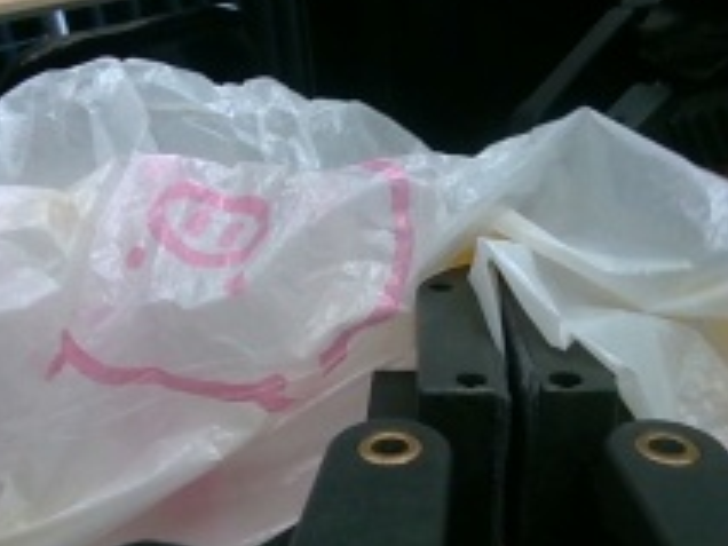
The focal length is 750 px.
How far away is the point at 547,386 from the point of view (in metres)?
0.081

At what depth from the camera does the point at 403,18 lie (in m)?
1.939

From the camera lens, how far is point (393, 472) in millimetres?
69

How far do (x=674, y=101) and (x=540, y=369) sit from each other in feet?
0.243

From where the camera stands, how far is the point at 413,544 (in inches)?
2.33

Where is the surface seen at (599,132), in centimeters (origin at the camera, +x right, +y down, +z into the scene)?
(3.7, -2.2, 11.7)

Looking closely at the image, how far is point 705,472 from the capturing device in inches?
2.66

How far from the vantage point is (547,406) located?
0.264ft

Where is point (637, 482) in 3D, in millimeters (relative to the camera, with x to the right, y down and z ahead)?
(25, 19, 67)

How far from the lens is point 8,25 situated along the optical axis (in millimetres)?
1965

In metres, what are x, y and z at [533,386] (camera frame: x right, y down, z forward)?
(0.019, 0.013, 0.082)

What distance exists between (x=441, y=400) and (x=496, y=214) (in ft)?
0.173

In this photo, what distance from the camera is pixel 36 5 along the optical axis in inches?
57.14

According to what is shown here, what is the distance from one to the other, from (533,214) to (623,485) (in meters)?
0.067

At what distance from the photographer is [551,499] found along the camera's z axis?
0.083m
